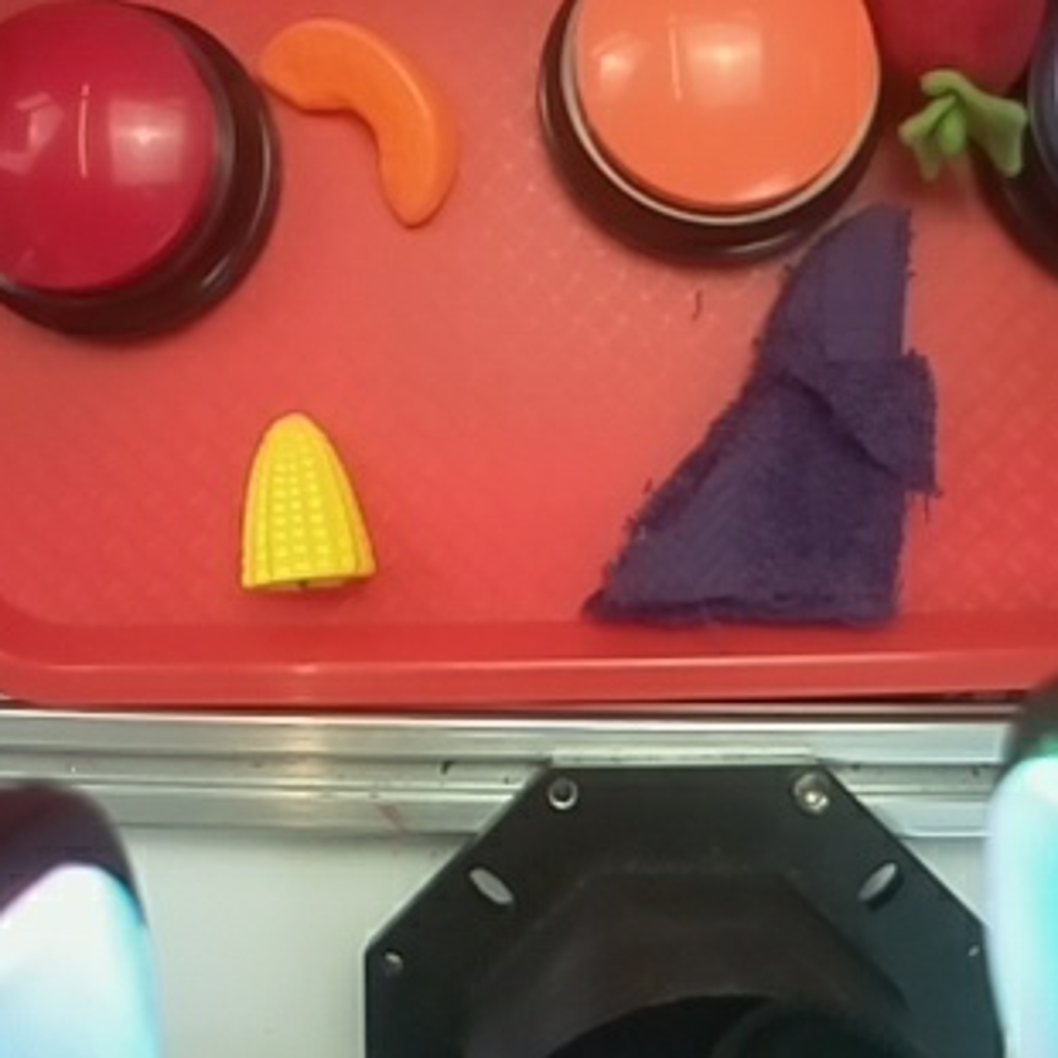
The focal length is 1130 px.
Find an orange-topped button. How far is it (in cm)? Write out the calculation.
Pixel: (718, 59)
Edge pixels: (578, 113), (866, 17)
Span in the image = √((866 − 578)² + (113 − 17)²) = 304 px
Real span ≈ 7.2 cm
Distance from the camera = focal length × real span ÷ span in the image = 1130 × 7.2 ÷ 304 = 26.8 cm
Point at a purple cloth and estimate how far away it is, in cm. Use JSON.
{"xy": [779, 523], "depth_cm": 27.7}
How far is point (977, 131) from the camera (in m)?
0.266
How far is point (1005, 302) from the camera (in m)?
0.294
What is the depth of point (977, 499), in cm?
29.3
